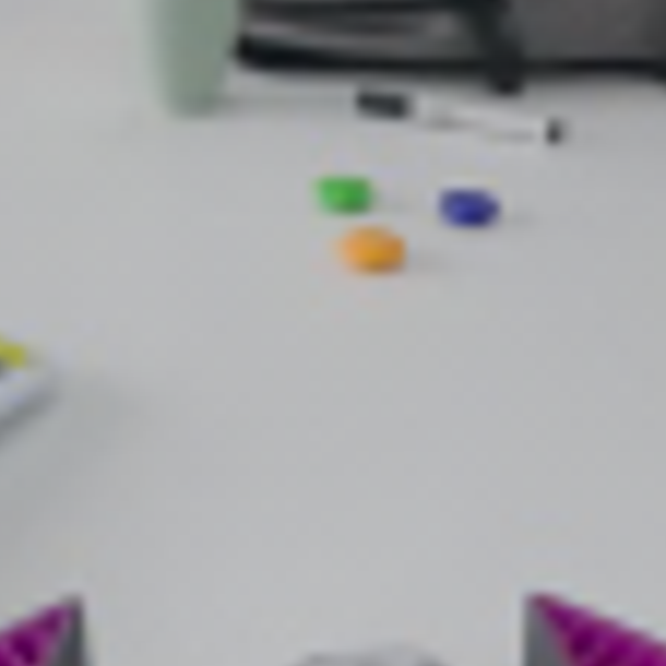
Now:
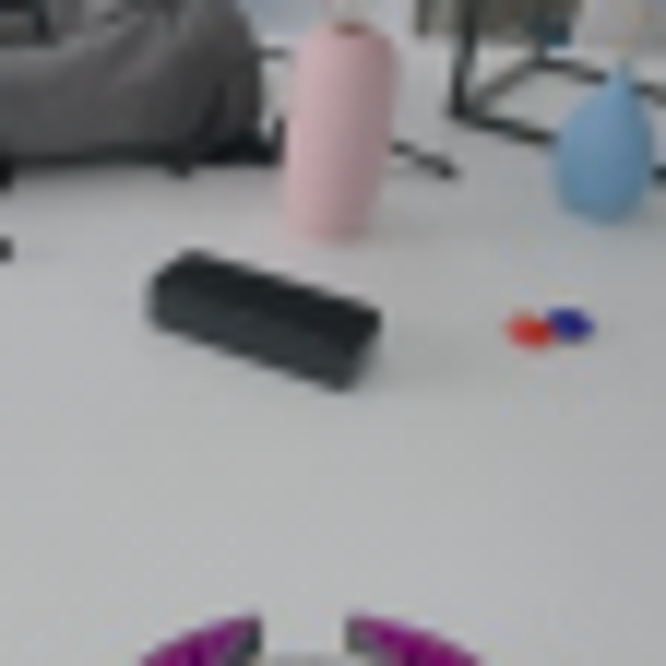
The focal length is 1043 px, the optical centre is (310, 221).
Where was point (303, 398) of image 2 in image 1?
out of view
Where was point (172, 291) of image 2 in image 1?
out of view
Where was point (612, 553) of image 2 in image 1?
out of view
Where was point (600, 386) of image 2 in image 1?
out of view
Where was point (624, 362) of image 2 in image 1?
out of view
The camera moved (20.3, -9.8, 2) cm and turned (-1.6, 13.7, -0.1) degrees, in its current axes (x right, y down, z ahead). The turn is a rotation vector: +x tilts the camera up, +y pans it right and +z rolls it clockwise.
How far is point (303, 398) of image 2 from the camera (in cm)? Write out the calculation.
Same point in image 1: out of view, so can't triangulate
Estimated depth ≈ 57.3 cm
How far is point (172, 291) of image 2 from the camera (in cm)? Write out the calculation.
Same point in image 1: out of view, so can't triangulate
Estimated depth ≈ 60.5 cm
